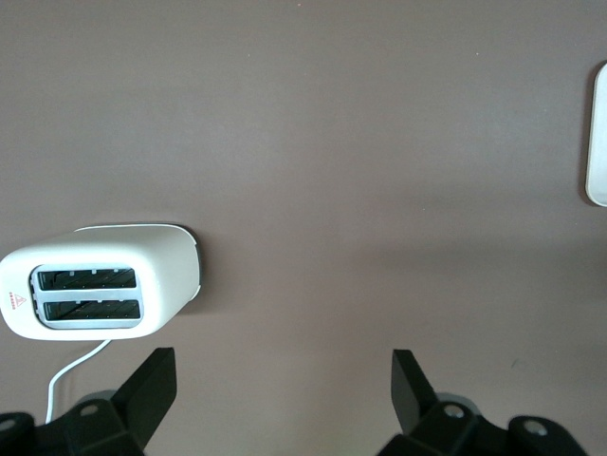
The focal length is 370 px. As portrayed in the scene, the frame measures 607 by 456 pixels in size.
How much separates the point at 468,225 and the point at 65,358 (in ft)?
2.443

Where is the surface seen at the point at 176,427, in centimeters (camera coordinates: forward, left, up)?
(68.3, 24.3, -36.5)

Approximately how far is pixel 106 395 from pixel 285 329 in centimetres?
53.3

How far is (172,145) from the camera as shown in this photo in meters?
0.590

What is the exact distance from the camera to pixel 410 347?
637 millimetres

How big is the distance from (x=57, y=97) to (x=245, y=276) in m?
0.416

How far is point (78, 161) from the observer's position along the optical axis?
23.61 inches

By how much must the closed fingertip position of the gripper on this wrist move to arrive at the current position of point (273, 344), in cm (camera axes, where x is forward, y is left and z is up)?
(48.1, 4.7, -13.5)

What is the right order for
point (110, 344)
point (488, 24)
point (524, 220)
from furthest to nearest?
point (110, 344), point (524, 220), point (488, 24)

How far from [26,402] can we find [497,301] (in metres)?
0.872

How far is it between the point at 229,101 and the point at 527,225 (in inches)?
20.44

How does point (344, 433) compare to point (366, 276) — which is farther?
point (344, 433)

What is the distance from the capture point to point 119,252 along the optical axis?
46.4 cm

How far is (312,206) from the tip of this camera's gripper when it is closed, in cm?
44.8

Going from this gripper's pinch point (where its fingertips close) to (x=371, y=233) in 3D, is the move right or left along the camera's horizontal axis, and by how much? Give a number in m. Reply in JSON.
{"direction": "right", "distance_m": 0.117}

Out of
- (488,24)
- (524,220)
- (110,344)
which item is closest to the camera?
(488,24)

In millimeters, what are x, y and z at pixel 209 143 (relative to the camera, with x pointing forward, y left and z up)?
(588, 156, 141)

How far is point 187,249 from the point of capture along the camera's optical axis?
0.571 meters

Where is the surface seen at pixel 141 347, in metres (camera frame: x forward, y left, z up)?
(0.656, 0.296, -0.206)

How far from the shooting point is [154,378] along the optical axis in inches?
5.06

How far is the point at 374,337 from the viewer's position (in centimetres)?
63.6

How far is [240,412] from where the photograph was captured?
67.2cm

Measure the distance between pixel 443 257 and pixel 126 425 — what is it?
57.1cm

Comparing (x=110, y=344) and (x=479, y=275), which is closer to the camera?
(x=479, y=275)

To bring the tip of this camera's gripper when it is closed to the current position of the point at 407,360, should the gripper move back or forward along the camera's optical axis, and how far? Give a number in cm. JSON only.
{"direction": "back", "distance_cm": 2.7}

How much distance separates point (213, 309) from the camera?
638mm
